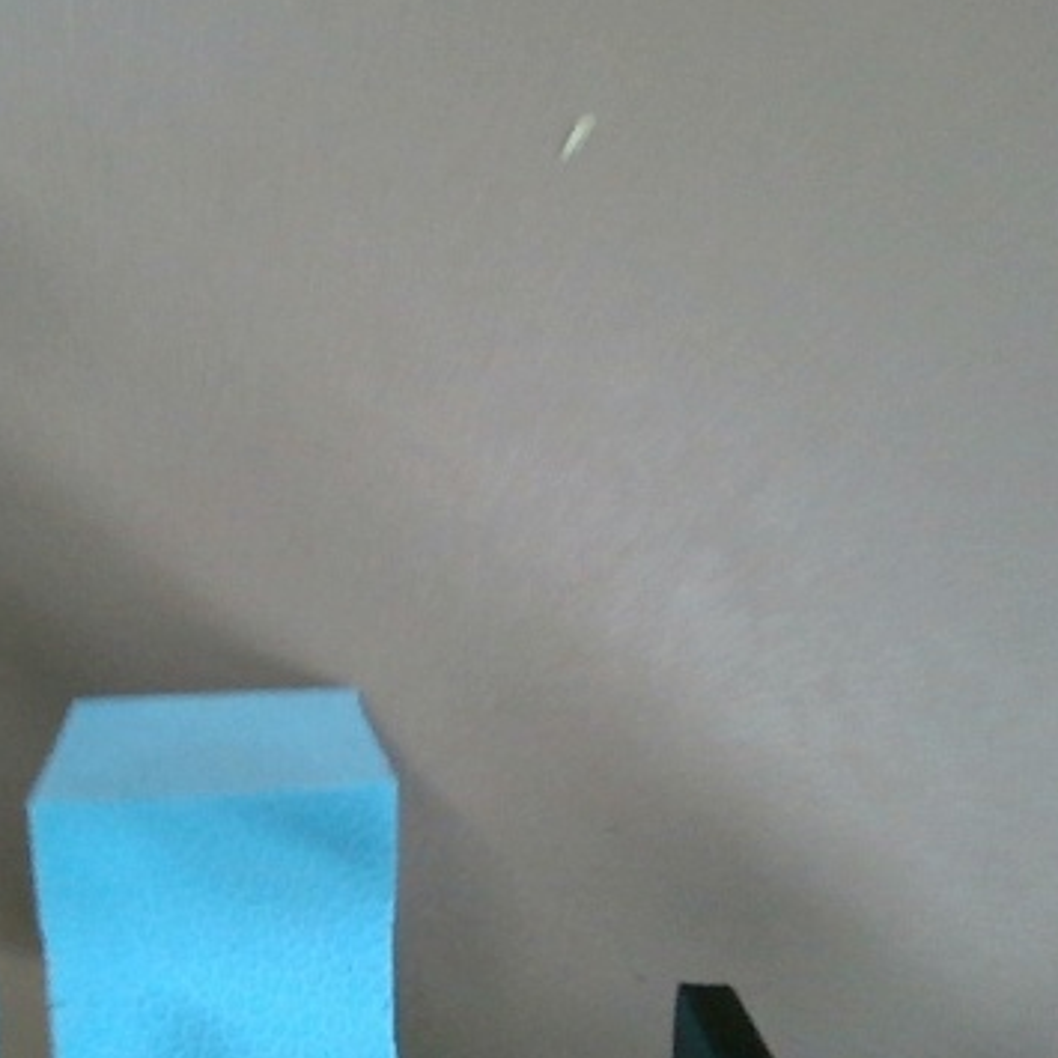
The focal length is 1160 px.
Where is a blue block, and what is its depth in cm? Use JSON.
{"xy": [210, 832], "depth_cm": 18.4}
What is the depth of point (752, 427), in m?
0.250
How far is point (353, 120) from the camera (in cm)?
22.6
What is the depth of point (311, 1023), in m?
0.192
